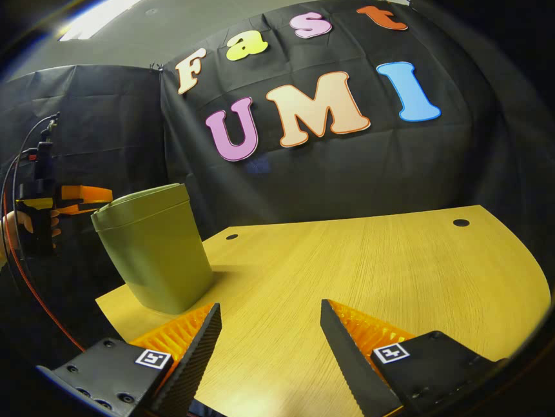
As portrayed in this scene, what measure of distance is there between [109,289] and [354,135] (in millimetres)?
1237

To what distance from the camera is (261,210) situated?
937mm

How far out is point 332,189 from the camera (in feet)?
2.50

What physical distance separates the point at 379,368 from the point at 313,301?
0.28 m

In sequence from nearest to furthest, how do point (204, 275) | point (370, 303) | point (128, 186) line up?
point (370, 303)
point (204, 275)
point (128, 186)

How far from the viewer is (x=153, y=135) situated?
1024 mm

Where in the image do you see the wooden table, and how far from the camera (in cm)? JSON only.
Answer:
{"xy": [371, 267], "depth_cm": 37.0}

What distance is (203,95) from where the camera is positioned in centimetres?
92.3

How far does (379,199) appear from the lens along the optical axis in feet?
2.26

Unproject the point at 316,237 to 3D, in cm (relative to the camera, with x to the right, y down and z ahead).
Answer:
(11.8, 9.4, 61.8)

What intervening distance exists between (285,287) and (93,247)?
34.09 inches

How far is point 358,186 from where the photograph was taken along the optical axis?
714mm

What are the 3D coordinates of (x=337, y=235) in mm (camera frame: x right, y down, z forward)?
(173, 85, 586)

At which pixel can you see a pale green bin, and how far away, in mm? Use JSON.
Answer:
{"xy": [153, 254], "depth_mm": 316}

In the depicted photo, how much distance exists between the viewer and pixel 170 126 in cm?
104.8

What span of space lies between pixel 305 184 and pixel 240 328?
64.0cm

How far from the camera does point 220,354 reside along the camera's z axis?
21.6cm

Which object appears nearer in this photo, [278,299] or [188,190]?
[278,299]

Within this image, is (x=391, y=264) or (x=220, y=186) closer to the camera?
(x=391, y=264)
